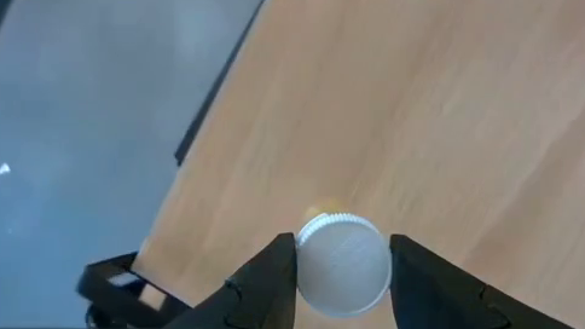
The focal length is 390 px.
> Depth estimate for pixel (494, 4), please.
That's 6.1 in.
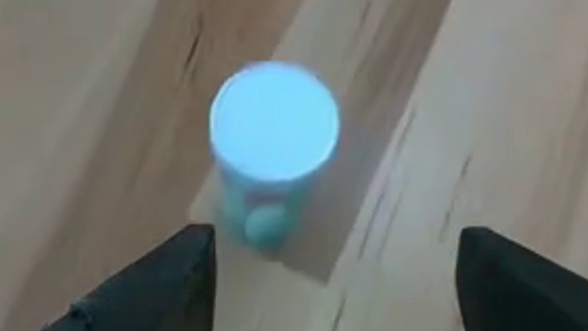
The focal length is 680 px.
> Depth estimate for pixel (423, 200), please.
That's 7.9 in.
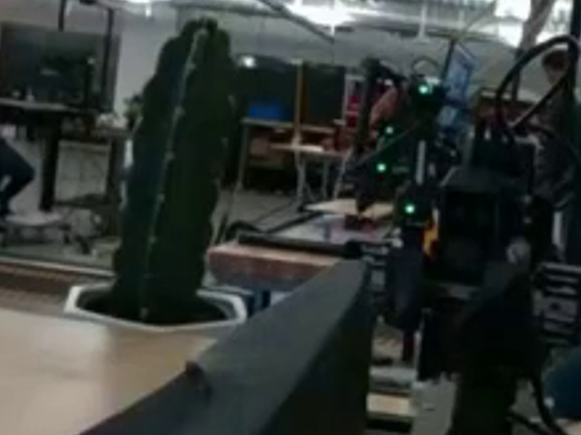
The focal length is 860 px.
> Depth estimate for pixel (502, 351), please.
That's 29.2 in.
